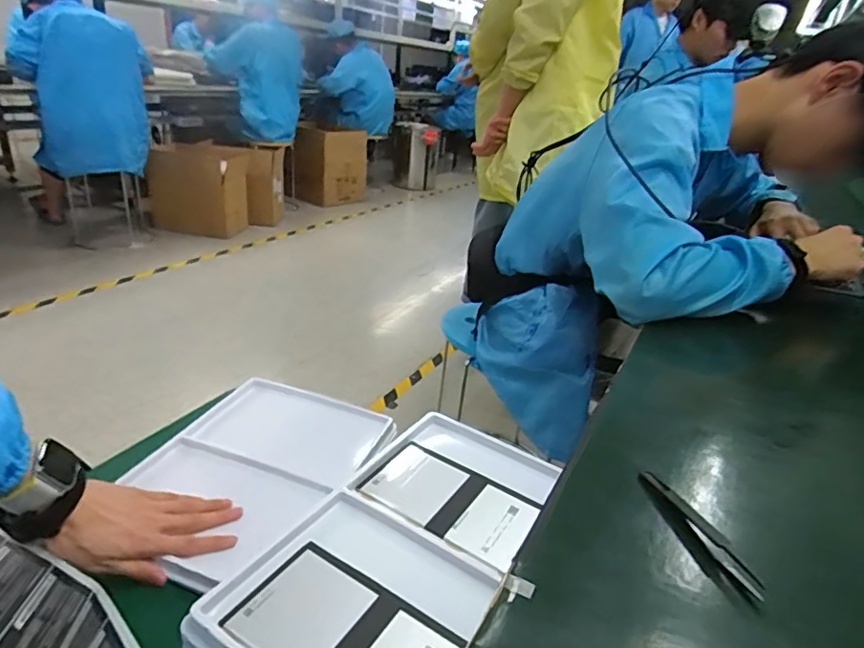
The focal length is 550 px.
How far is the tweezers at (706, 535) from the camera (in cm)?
34.7
